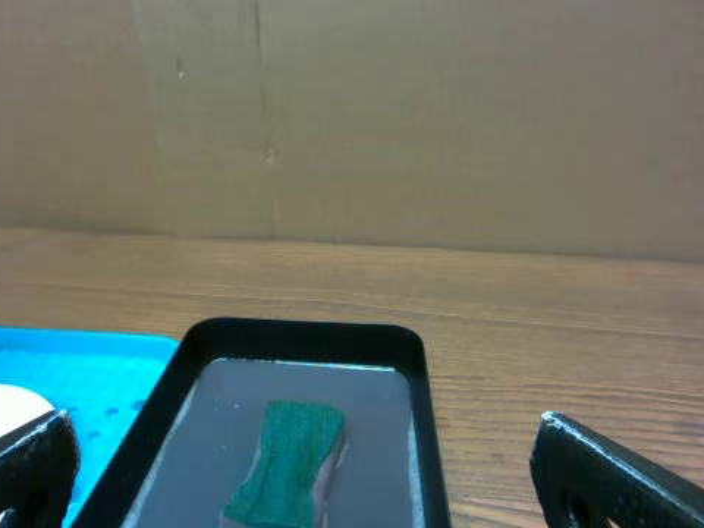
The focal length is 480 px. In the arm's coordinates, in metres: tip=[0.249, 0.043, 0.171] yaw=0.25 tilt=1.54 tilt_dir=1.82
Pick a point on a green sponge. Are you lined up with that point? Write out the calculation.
Green sponge: at (279, 499)
Spot straight below the gripper: below the picture
Offset right in the picture ≈ -0.018 m
Offset up in the picture ≈ 0.108 m
Picture right, in the arm's axes = (cos(yaw), sin(yaw)) = (cos(0.25), sin(0.25)) = (0.969, 0.247)
Picture up, in the arm's axes = (-sin(yaw), cos(yaw)) = (-0.247, 0.969)
Move = offset right × picture right + offset up × picture up = -0.018 × (0.969, 0.247) + 0.108 × (-0.247, 0.969) = (-0.044, 0.100) m
Goal = tip + move = (0.249, 0.043) + (-0.044, 0.100) = (0.205, 0.143) m
Length of the move = √((-0.044)² + 0.100²) = 0.109 m
Lined up (within 0.02 m)? 0.109 ≥ 0.02, so no
